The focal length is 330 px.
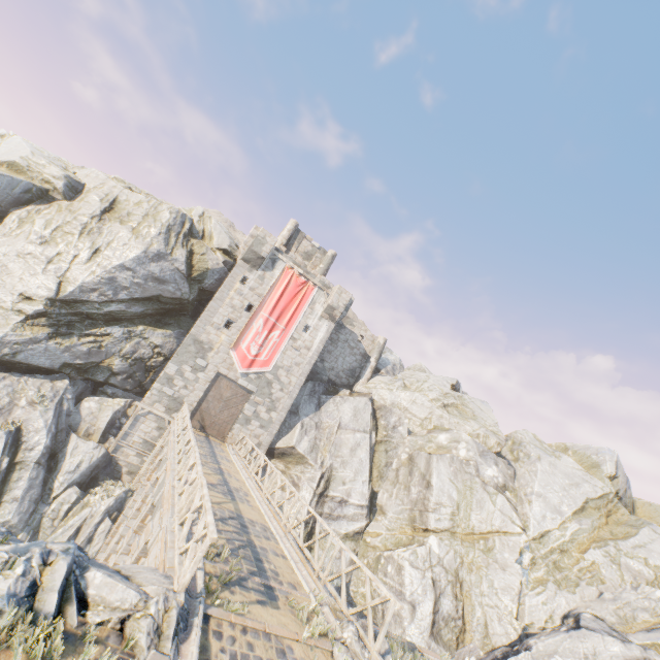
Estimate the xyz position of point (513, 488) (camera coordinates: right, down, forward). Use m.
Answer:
(12.58, 10.88, 22.67)

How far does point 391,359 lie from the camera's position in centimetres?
3484

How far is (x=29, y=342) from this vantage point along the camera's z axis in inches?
726

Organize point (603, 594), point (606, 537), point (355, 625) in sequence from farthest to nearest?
point (606, 537)
point (603, 594)
point (355, 625)

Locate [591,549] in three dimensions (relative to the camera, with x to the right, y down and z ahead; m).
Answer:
(15.14, 12.69, 19.11)

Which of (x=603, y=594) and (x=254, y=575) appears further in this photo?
(x=603, y=594)

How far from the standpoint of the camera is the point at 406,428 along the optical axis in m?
28.4

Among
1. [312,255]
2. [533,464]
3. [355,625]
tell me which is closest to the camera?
[355,625]

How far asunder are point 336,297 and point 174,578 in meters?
22.7

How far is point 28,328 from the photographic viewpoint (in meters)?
18.5

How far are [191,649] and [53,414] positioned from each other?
1900cm

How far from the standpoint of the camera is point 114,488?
19.1 metres

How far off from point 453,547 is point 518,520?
4.34 m

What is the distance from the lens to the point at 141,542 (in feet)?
33.8

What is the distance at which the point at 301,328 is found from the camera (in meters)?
26.1

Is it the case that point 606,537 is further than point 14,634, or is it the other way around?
point 606,537

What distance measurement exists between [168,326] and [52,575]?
2133 cm

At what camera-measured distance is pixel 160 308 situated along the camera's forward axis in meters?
23.4

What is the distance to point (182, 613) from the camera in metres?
5.15

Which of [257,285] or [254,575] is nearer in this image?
[254,575]

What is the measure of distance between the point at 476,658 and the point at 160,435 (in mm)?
20932

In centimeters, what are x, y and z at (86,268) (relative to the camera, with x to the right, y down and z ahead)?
(-1491, -375, 2017)

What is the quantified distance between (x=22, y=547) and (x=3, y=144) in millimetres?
31065
